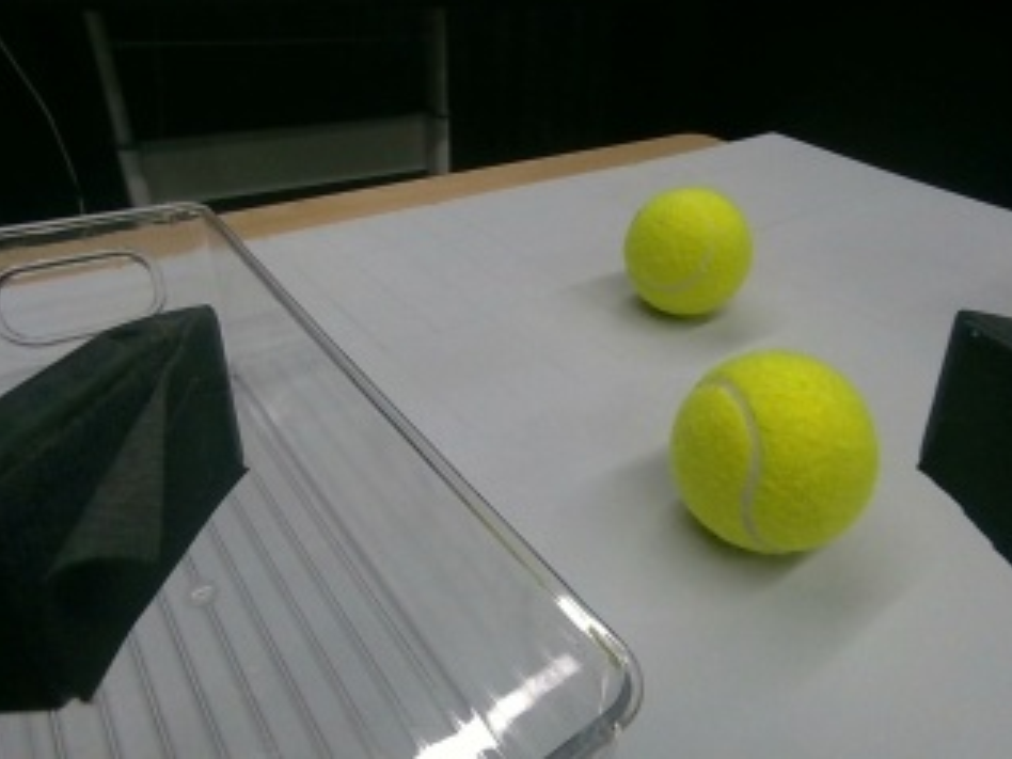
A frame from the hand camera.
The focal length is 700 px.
Counting pixel columns from the left edge, does the tennis ball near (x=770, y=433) come after the middle column? yes
If I pad the canvas so the tennis ball ends up centred, which side needs the extra padding, right or left? right
